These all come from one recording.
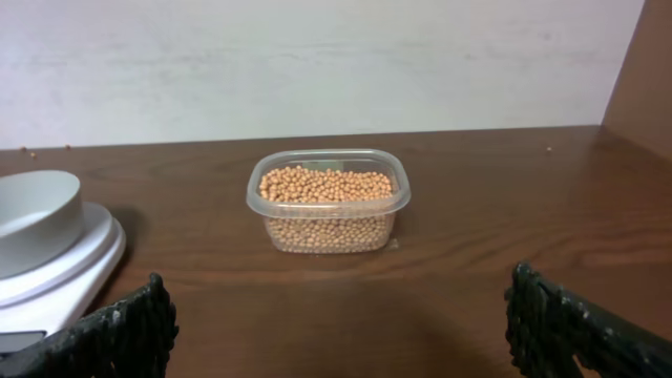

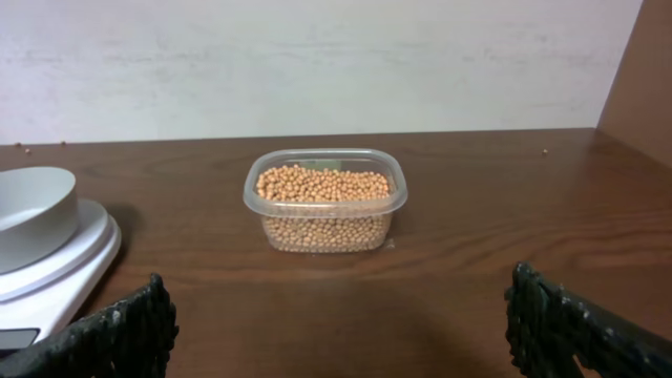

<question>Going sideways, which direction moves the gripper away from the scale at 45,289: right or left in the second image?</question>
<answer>right</answer>
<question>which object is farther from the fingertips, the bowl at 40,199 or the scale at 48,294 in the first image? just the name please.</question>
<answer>the bowl</answer>
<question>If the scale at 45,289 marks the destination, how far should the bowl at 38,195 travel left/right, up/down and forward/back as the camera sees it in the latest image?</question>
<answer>5.7cm right, 7.7cm down, 5.8cm back</answer>
